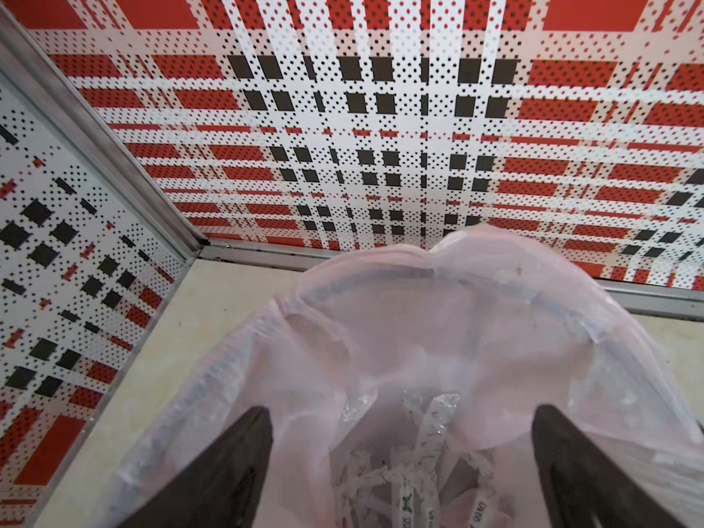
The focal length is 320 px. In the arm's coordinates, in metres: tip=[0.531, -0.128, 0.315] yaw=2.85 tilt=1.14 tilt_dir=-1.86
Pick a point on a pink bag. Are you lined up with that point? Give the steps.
Pink bag: pixel (430, 317)
Going straight down, the gripper lands at: (405, 483)
Offset right in the image ≈ 0.017 m
Offset up in the image ≈ 0.062 m
Image right, in the arm's axes = (cos(yaw), sin(yaw)) = (cos(2.85), sin(2.85)) = (-0.958, 0.287)
Image up, in the arm's axes = (-sin(yaw), cos(yaw)) = (-0.287, -0.958)
Move = offset right × image right + offset up × image up = 0.017 × (-0.958, 0.287) + 0.062 × (-0.287, -0.958) = (-0.034, -0.055) m
Goal = tip + move = (0.531, -0.128) + (-0.034, -0.055) = (0.497, -0.183) m
Length of the move = √((-0.034)² + (-0.055)²) = 0.065 m
Lined up (within 0.02 m)? 0.065 ≥ 0.02, so no
